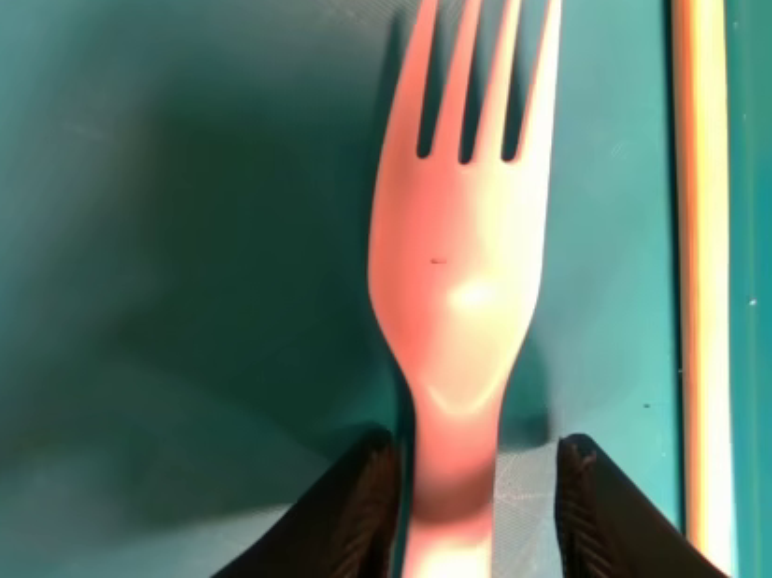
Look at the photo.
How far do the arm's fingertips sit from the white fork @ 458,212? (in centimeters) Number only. 4.0
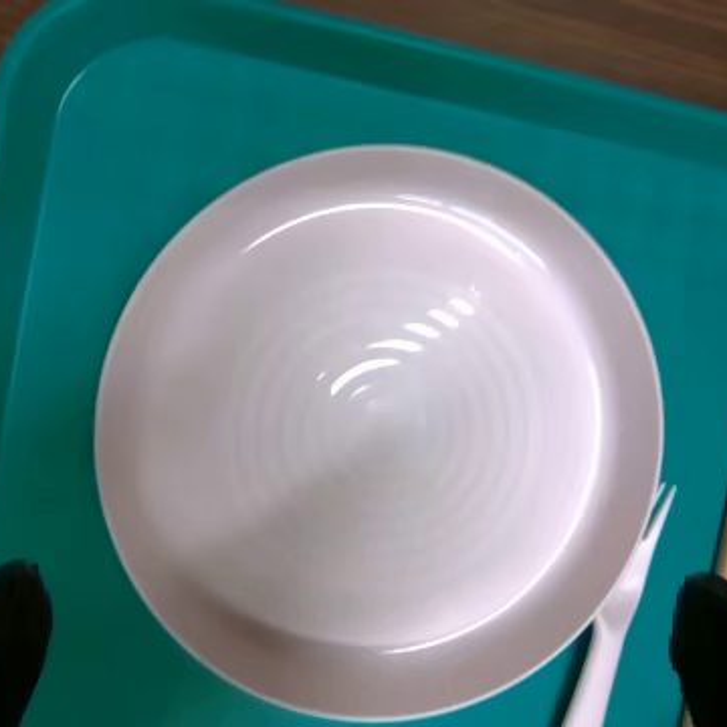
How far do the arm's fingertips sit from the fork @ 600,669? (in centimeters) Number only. 18.2
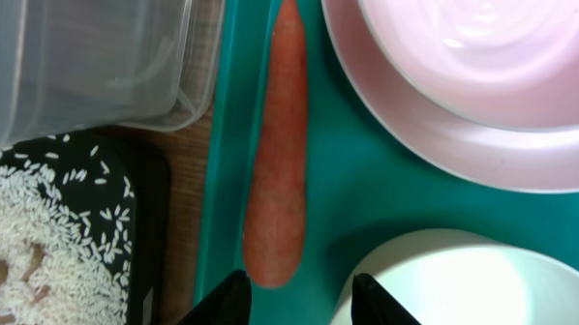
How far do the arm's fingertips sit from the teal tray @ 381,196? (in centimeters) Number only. 7.6
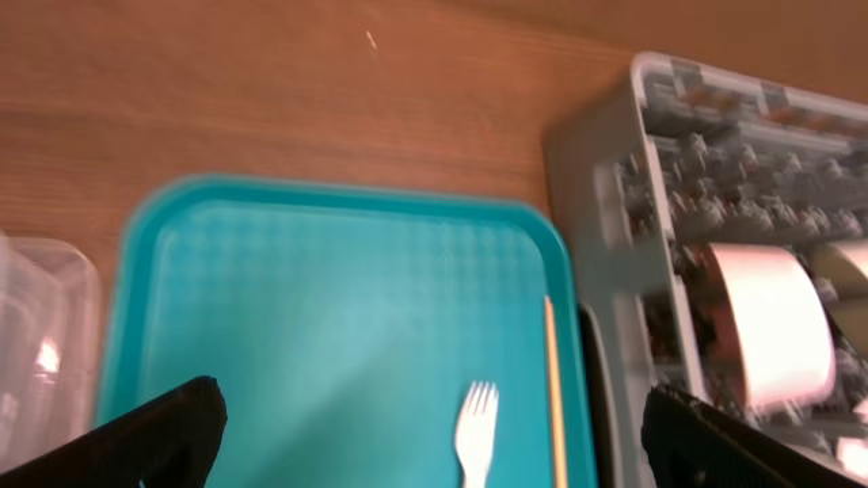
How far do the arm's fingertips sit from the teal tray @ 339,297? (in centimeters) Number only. 21.1
